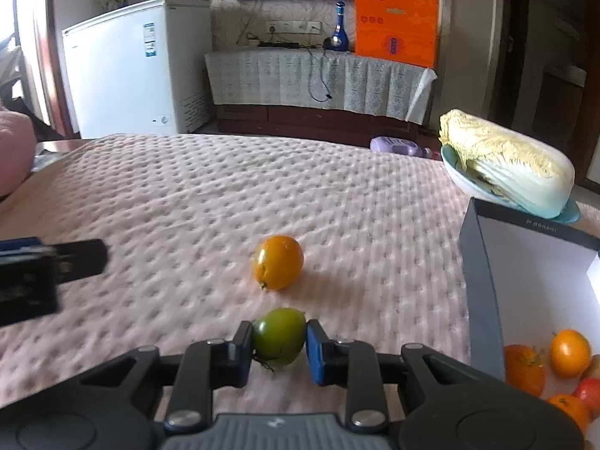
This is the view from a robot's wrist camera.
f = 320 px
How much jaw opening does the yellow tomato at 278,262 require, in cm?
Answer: around 3.2 centimeters
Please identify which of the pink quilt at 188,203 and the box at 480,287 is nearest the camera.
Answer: the box
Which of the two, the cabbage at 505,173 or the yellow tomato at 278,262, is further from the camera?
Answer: the cabbage
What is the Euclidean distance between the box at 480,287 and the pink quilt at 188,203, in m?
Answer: around 0.263 meters
